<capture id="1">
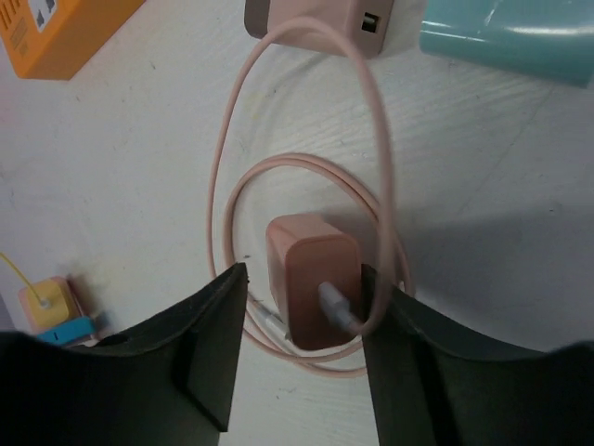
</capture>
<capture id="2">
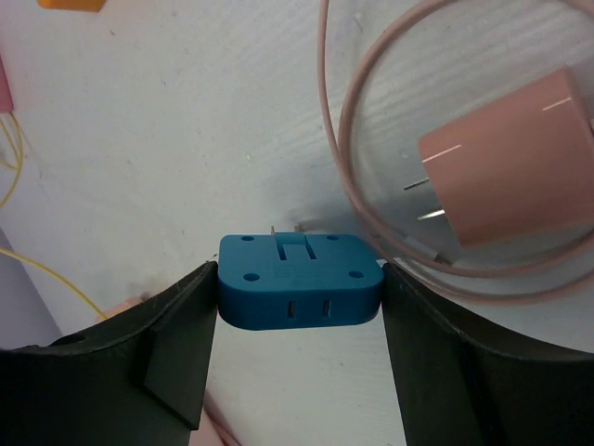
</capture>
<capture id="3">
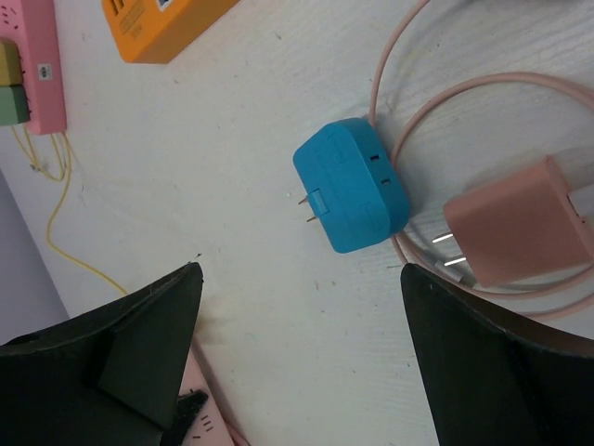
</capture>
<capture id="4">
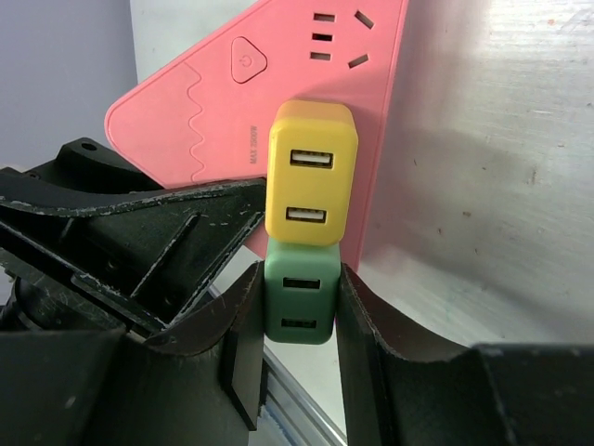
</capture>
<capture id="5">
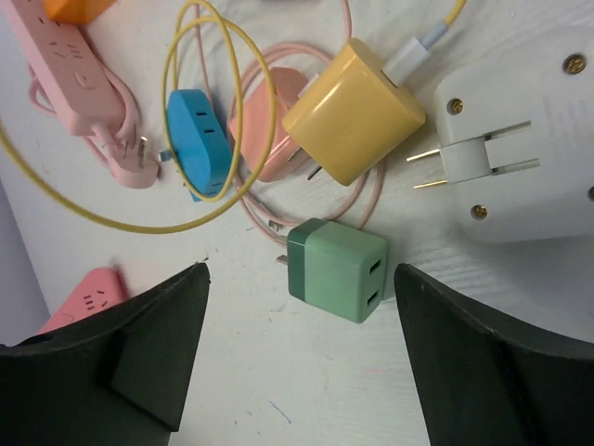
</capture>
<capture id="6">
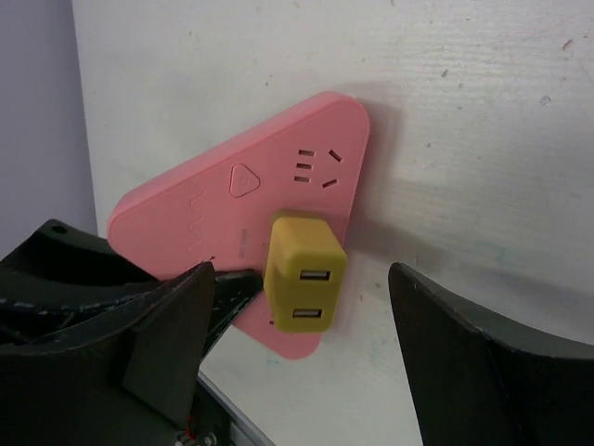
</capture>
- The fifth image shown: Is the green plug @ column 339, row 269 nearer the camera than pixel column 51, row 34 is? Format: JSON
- {"result": true}
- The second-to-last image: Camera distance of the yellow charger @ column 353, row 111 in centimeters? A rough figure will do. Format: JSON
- {"result_cm": 14}
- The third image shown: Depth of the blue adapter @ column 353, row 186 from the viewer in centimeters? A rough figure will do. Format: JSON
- {"result_cm": 18}
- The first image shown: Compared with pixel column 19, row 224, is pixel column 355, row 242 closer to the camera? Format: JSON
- {"result": true}
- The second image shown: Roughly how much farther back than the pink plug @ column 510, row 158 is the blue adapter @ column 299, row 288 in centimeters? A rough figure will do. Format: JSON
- {"result_cm": 2}
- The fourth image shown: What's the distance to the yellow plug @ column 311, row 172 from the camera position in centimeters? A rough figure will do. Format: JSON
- {"result_cm": 11}
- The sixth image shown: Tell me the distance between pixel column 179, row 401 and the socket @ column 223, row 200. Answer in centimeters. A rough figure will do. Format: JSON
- {"result_cm": 9}
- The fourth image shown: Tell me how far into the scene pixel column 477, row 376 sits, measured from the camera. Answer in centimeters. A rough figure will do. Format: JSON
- {"result_cm": 3}
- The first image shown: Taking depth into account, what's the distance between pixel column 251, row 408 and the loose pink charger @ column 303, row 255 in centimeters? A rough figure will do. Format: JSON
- {"result_cm": 18}
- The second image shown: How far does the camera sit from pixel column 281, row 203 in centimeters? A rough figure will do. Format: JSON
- {"result_cm": 20}
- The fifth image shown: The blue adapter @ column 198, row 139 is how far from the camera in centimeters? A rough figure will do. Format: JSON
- {"result_cm": 22}
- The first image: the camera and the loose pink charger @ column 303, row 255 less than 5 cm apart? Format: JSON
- {"result": false}
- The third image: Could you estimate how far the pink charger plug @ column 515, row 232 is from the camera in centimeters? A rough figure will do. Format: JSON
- {"result_cm": 14}
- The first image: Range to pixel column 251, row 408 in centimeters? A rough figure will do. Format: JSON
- {"result_cm": 25}
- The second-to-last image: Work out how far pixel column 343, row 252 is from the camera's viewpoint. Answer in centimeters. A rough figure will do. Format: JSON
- {"result_cm": 17}
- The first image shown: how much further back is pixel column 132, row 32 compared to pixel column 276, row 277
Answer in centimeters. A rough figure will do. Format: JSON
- {"result_cm": 7}
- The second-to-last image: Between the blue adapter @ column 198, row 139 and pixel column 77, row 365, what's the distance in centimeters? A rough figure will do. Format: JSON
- {"result_cm": 17}
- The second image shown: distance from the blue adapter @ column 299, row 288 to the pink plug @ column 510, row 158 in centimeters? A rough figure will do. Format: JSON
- {"result_cm": 7}
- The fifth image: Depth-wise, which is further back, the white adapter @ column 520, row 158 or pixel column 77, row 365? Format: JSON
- {"result": "white adapter @ column 520, row 158"}
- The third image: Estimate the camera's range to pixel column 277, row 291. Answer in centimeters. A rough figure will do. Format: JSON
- {"result_cm": 28}
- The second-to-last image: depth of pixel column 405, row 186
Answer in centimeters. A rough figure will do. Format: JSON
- {"result_cm": 17}
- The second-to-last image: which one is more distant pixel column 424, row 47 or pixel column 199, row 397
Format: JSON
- {"result": "pixel column 199, row 397"}
